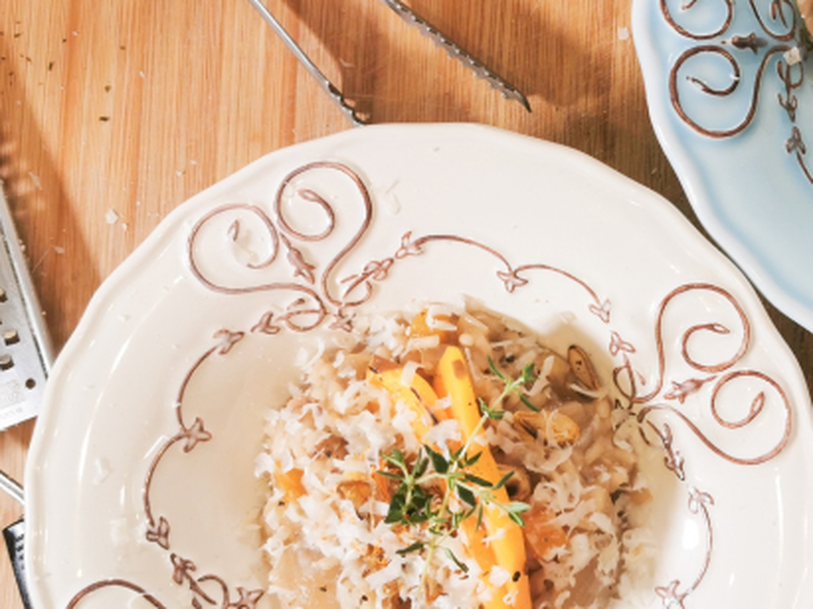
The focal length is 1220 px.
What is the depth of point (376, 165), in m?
0.356
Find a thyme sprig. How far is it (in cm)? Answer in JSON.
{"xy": [444, 495], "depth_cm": 35.4}
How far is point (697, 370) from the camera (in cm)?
35.5
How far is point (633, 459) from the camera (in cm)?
37.9
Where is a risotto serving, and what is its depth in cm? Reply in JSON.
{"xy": [448, 509], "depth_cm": 34.9}
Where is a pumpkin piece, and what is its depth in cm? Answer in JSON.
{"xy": [495, 522], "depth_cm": 34.4}
